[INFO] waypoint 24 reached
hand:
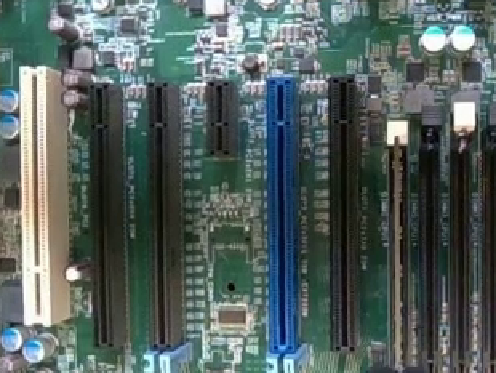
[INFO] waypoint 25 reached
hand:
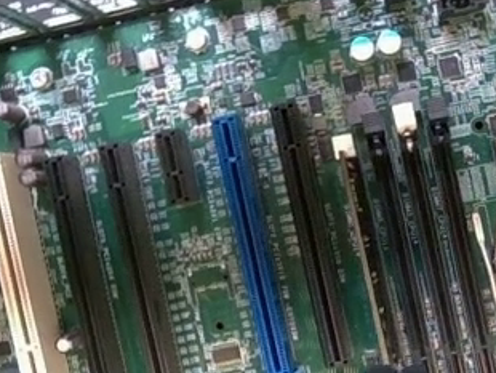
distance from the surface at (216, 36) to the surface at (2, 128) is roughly 3.3in
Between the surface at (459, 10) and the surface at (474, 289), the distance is 3.6in.
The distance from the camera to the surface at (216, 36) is 8.9in.
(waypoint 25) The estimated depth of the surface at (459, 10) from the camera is 7.8in.
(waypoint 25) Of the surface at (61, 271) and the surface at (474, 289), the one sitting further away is the surface at (61, 271).
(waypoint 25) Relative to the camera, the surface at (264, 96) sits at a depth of 8.7in.
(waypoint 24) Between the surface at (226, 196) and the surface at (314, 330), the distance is 2.2in.
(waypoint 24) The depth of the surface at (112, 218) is 8.9in.
